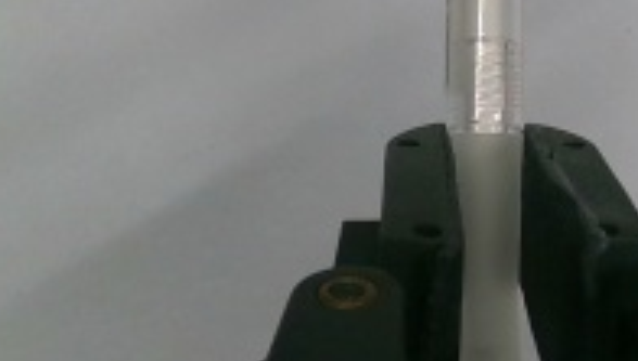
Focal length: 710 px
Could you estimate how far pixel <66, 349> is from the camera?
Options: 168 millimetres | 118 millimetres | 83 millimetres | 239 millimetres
168 millimetres
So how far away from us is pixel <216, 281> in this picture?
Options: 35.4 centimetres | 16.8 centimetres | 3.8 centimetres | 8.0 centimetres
16.8 centimetres
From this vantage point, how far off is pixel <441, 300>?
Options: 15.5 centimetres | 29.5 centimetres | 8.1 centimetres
8.1 centimetres
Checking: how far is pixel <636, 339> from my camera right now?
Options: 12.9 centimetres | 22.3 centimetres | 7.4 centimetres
7.4 centimetres
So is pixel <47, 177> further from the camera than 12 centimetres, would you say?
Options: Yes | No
Yes
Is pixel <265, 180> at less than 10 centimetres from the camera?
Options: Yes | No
No
